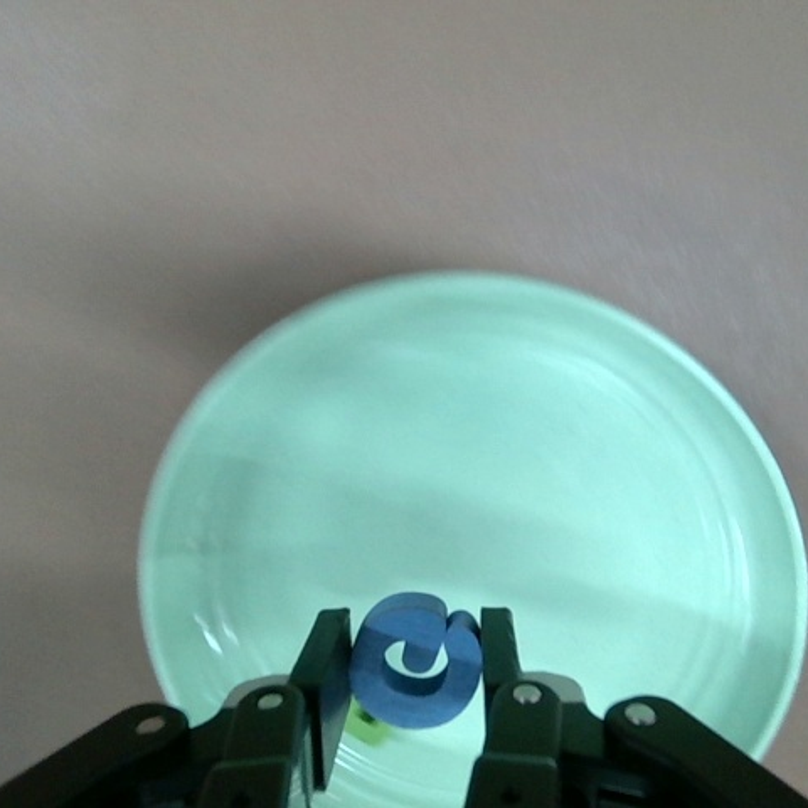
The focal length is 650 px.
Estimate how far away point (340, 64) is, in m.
0.193
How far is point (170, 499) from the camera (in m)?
0.197
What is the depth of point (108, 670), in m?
0.234
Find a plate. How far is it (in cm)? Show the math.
Pixel: (473, 438)
Endpoints: (151, 486), (798, 525)
Span in the image = sqrt((798 - 151)**2 + (525 - 486)**2) = 648 px
Actual span ~ 18.8 cm
Depth = focal length * actual span / span in the image = 650 * 18.8 / 648 = 18.9 cm
